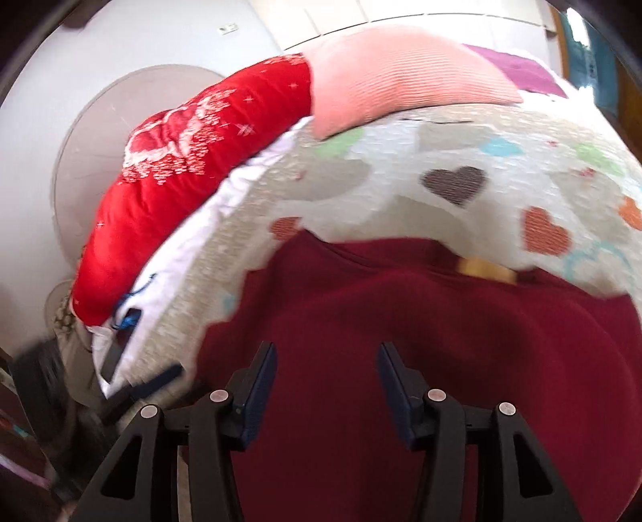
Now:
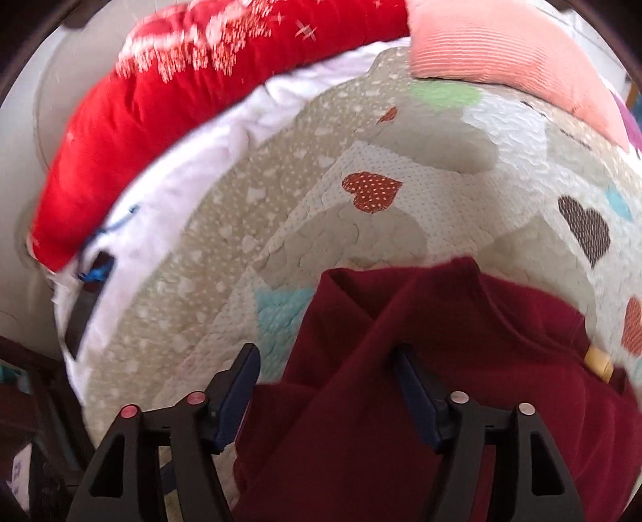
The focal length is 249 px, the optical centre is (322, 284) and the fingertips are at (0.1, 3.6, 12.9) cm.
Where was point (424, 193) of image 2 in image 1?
[315, 217]
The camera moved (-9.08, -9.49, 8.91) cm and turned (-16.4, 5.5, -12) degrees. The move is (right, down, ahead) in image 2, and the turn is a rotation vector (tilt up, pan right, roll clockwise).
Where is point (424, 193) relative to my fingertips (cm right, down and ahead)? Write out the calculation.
Match in image 1: (315, 217)
Lens distortion: too large to triangulate
Depth by eye: about 17.2 cm
Right of the camera: about 7.9 cm
Down from the camera: about -7.1 cm
From the fingertips = (right, down, depth) - fingertips = (7.9, -7.1, 17.2) - (0.1, 3.6, 12.9) = (7.8, -10.7, 4.3) cm
Between the fingers? no
